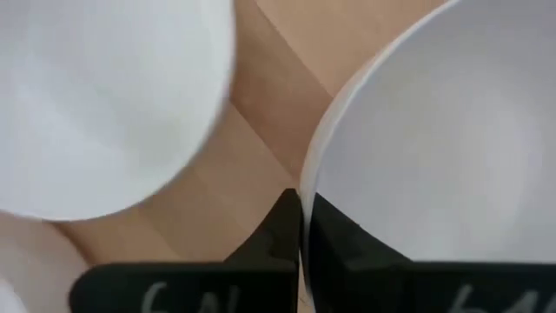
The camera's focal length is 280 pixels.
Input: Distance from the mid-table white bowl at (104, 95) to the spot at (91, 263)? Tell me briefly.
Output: The distance from the spot at (91, 263) to the mid-table white bowl at (104, 95) is 116 millimeters.
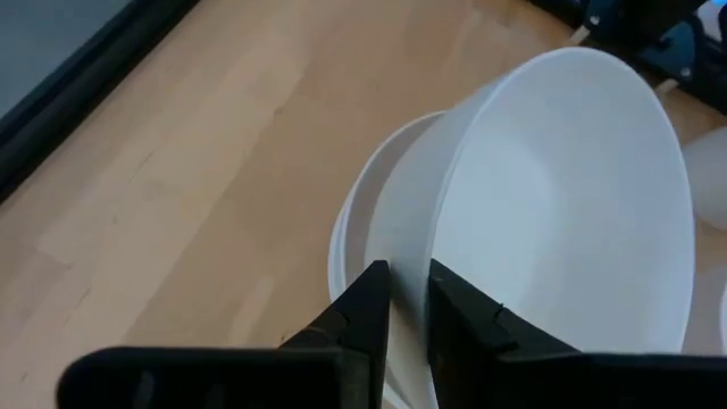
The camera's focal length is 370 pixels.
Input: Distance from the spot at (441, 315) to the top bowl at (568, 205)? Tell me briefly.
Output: The distance from the top bowl at (568, 205) to the spot at (441, 315) is 142 millimeters.
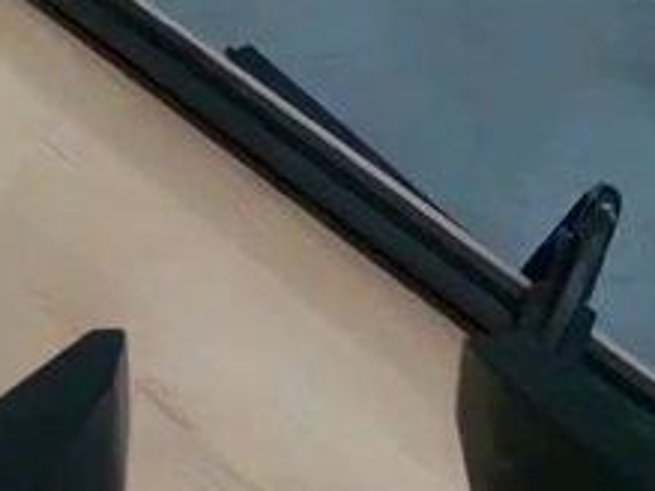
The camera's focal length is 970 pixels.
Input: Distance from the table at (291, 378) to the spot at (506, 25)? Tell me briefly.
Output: The distance from the spot at (506, 25) to the table at (291, 378) is 1389 millimeters.
